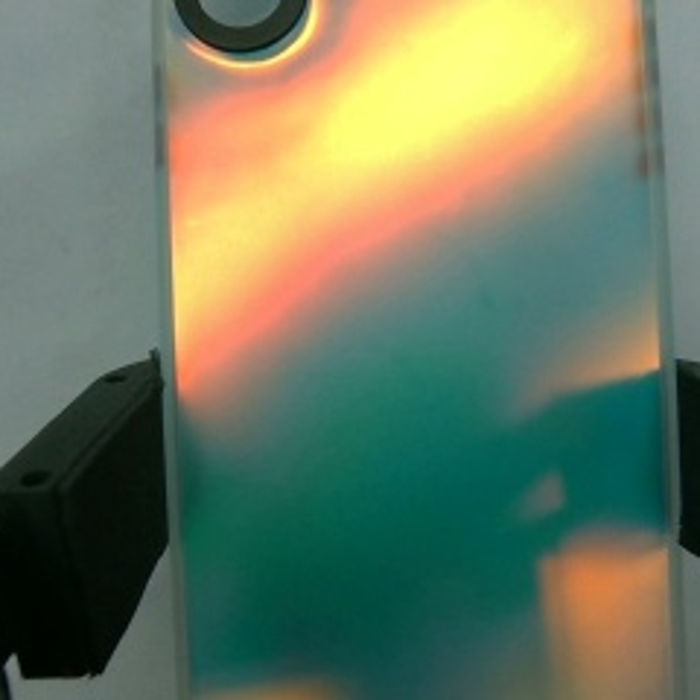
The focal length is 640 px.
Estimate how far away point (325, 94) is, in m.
0.081
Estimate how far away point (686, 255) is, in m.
0.115
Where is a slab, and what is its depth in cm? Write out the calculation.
Position in the image: (412, 363)
Edges: (172, 354), (665, 345)
Span in the image = sqrt((665 - 172)^2 + (354 - 345)^2) = 493 px
Real span ≈ 6.4 cm
Depth = focal length * real span / span in the image = 640 * 6.4 / 493 = 8.3 cm
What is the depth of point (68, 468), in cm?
6.4
